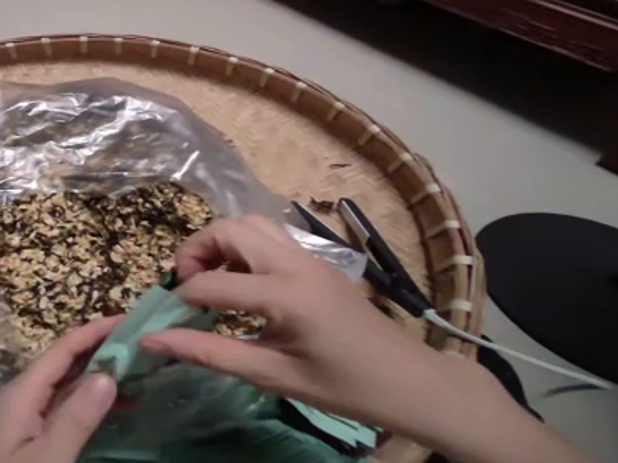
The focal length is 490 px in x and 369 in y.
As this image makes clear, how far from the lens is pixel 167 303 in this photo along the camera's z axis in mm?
252

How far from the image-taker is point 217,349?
247 mm

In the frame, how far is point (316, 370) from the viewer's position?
245 millimetres

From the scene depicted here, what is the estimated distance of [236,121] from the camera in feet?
2.188

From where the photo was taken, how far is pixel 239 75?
0.659 metres

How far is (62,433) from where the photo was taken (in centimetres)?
24.5

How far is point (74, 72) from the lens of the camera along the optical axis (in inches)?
24.36

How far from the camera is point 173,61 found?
25.70 inches

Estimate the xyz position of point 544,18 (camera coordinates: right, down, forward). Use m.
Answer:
(0.526, -0.666, 1.405)

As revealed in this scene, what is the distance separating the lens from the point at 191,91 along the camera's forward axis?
2.190ft
